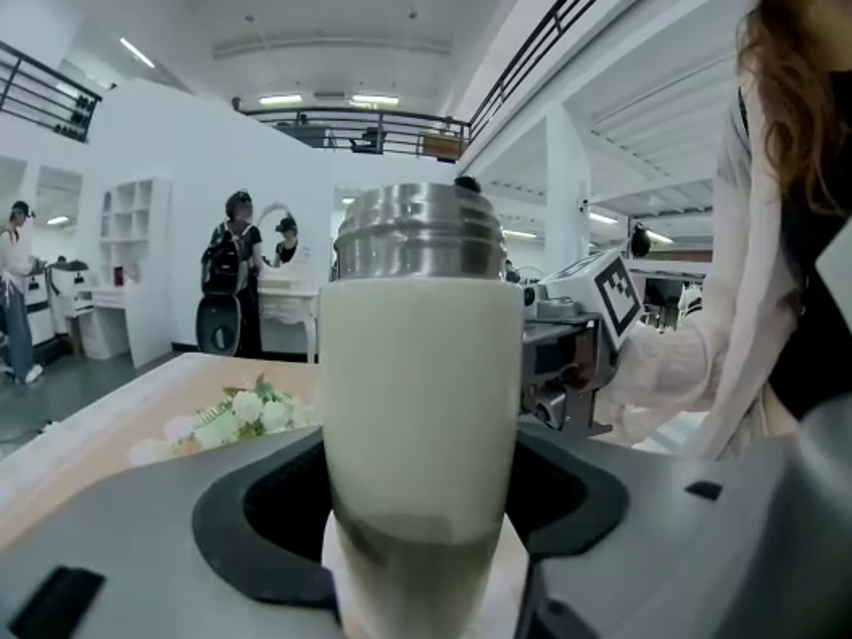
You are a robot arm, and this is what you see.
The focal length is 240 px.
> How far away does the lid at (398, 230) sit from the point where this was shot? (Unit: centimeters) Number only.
8.2
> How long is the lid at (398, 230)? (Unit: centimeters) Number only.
6.0
